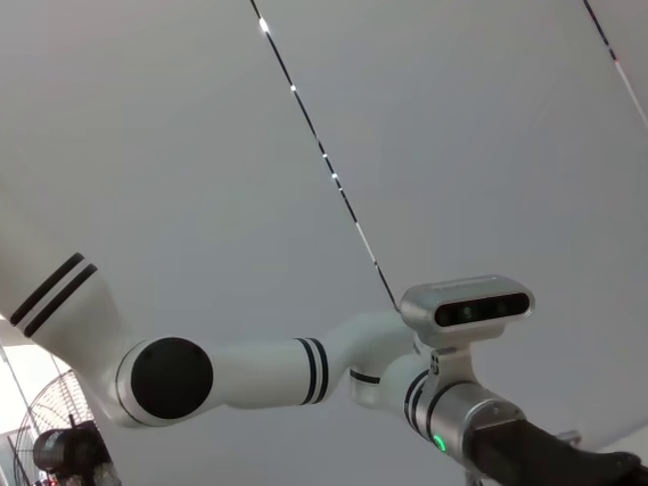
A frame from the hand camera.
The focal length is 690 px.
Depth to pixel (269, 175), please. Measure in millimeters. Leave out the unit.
931
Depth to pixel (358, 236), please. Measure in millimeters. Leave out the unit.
926
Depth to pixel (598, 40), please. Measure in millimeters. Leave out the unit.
937
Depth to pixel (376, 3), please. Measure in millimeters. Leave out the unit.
957
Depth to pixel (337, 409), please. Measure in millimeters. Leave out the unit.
920
